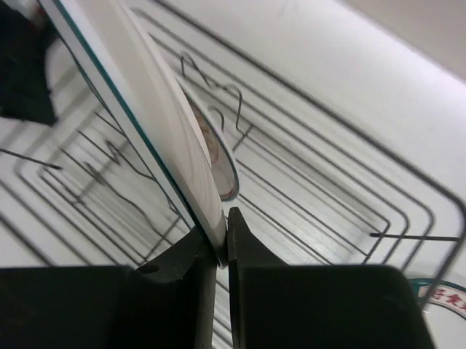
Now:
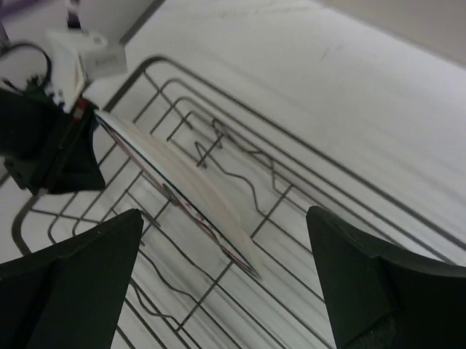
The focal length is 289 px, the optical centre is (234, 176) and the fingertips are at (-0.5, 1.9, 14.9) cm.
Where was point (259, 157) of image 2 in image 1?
[221, 95]
